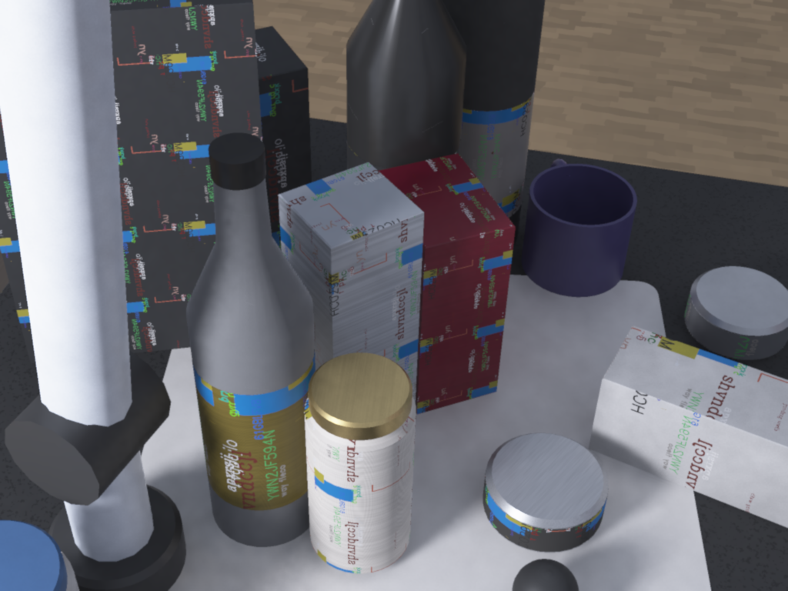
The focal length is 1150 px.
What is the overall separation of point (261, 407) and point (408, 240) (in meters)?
0.142

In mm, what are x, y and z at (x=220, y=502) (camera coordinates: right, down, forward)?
(-116, 139, 773)

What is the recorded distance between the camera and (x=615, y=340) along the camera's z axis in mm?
950

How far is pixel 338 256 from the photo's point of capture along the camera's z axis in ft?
2.320

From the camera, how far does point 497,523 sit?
0.791 metres

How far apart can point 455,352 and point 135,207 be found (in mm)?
256

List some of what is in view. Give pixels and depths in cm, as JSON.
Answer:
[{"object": "mug", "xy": [574, 246], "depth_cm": 95.4}, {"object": "bottle", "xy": [251, 358], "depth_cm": 66.9}]

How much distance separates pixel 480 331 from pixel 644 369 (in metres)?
0.121

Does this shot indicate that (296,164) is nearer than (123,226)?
No

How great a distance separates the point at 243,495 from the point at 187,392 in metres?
0.165

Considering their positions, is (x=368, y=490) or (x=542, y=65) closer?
(x=368, y=490)

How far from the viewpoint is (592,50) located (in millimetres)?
3140

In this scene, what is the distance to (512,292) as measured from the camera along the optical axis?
0.993 m

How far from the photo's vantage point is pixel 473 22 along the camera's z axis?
872mm

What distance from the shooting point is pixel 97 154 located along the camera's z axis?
1.731 feet

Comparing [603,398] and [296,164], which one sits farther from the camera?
[296,164]

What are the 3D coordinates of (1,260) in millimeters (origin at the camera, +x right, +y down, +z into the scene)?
(-767, -68, 2255)

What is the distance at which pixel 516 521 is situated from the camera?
773mm
